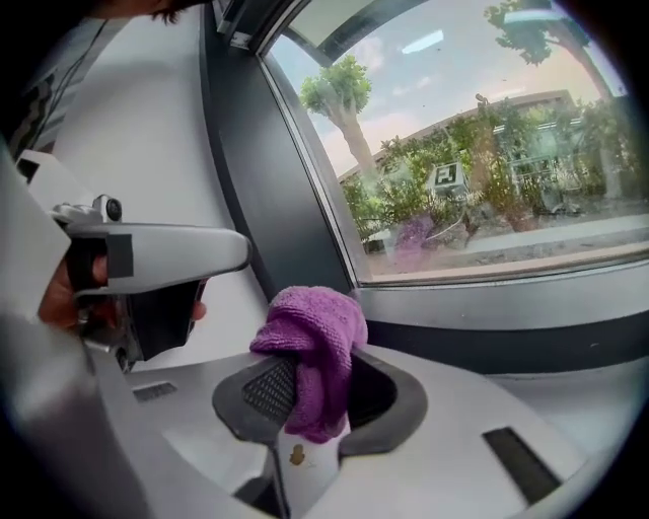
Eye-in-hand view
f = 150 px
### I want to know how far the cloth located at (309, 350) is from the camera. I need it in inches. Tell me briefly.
It's 3.1 inches away.

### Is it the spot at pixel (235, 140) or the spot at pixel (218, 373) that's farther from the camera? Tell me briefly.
It would be the spot at pixel (235, 140).

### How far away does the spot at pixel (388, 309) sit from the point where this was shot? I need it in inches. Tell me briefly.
I'd say 6.1 inches.

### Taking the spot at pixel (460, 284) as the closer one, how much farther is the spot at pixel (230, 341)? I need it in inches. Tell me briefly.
It's 0.8 inches deeper.

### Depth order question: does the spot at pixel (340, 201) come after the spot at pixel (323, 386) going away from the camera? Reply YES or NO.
YES.

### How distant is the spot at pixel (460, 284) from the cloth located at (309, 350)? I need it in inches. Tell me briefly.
That's roughly 6.6 inches.

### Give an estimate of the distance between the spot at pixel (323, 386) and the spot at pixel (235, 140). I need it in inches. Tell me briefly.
Looks like 9.8 inches.

